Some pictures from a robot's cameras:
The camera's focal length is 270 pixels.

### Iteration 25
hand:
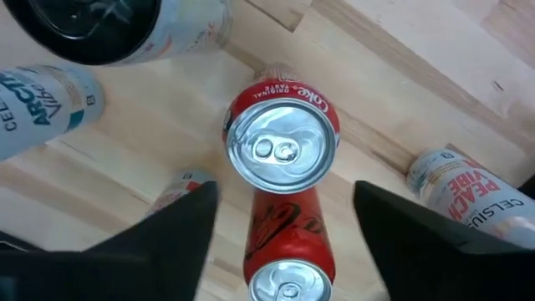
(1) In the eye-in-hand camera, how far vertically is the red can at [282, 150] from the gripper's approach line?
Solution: Up: 0.3 inches
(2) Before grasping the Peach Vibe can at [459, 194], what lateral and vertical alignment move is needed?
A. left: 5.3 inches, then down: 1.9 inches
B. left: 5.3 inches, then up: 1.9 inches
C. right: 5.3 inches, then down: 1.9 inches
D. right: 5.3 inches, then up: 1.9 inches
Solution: C.

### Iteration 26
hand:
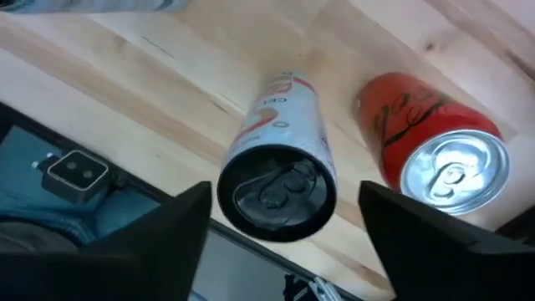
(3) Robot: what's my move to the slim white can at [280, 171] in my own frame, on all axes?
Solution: Left: 0.2 inches, then up: 0.2 inches, then forward: 0.5 inches

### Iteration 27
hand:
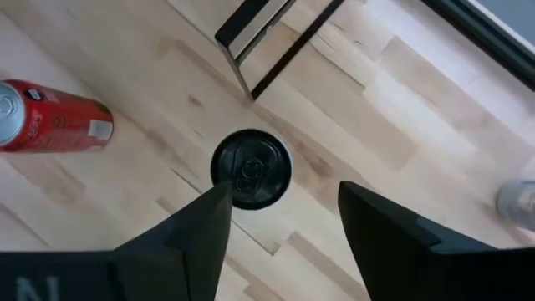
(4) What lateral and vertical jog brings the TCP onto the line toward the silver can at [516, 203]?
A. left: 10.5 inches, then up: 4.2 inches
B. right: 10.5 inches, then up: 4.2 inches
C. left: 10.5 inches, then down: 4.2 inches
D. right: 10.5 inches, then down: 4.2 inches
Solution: D.

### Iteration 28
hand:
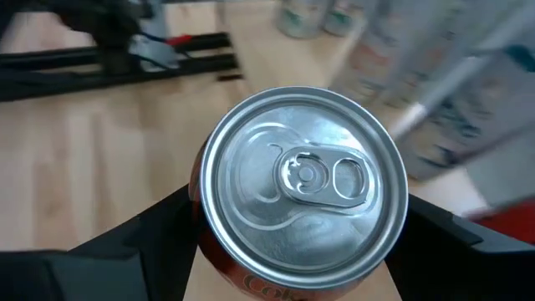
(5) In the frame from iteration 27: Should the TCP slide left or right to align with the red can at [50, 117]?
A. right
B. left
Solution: B.
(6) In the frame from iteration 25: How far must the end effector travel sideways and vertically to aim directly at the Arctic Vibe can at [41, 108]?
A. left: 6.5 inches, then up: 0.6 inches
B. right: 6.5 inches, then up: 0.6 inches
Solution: A.
